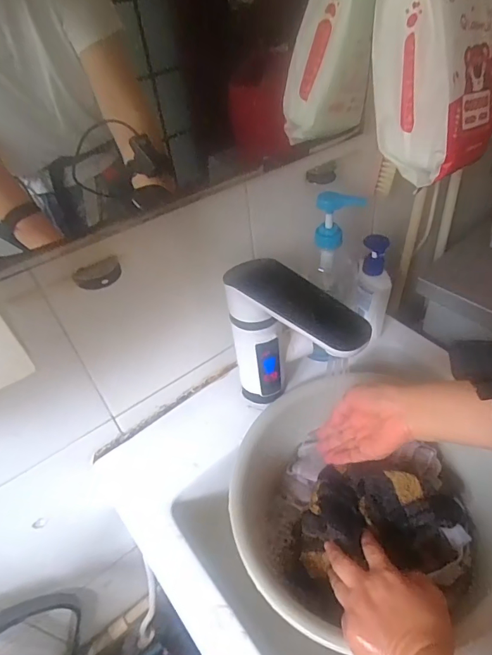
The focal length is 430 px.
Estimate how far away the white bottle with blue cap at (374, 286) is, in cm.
65.8
